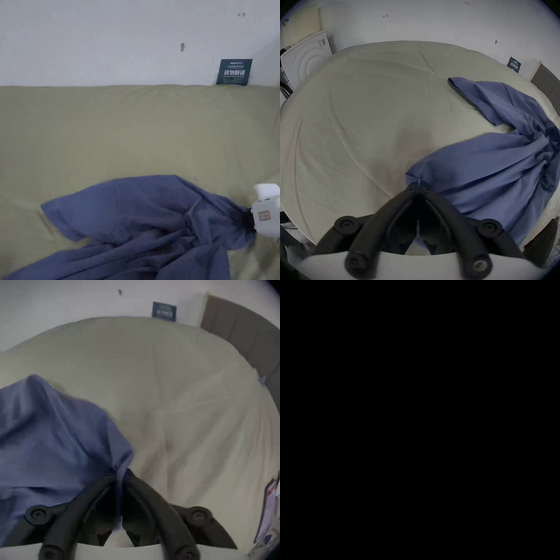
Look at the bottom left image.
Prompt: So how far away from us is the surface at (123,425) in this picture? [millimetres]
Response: 138 millimetres

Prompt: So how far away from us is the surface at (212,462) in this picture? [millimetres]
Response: 129 millimetres

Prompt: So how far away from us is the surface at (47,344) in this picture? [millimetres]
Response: 257 millimetres

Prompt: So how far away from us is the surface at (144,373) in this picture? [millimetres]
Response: 184 millimetres

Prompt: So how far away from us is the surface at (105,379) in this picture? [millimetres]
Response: 170 millimetres

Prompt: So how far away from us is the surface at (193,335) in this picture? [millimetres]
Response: 358 millimetres

